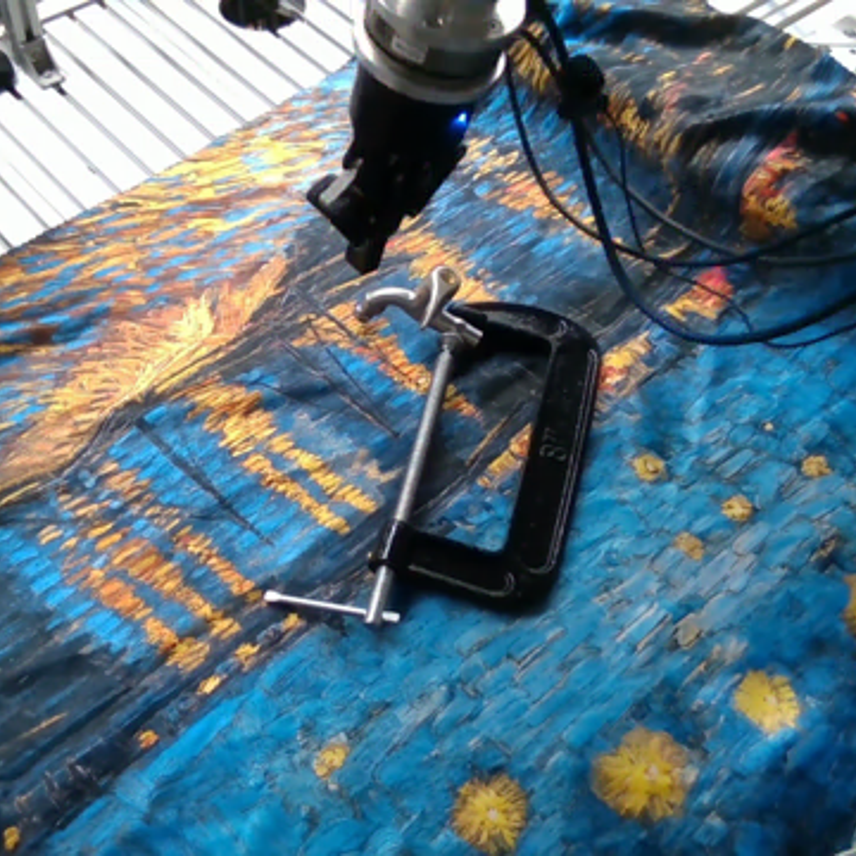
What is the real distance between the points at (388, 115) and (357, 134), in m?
0.03
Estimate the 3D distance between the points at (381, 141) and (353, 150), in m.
0.03
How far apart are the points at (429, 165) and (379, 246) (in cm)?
7.5
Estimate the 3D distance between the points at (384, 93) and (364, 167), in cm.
5.0
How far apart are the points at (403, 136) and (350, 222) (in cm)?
7.3
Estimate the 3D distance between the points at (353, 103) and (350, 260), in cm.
12.7
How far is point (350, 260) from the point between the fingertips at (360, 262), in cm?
1.7
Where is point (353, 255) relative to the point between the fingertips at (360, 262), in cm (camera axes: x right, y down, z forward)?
-0.5, -0.2, -2.0
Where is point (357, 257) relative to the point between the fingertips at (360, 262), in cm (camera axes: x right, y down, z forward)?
-0.2, 0.0, -2.2
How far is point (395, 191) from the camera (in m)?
0.70
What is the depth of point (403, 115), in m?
0.64
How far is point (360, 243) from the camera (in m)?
0.75
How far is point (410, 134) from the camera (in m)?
0.65
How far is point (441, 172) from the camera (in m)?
0.74
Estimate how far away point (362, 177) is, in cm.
67.8
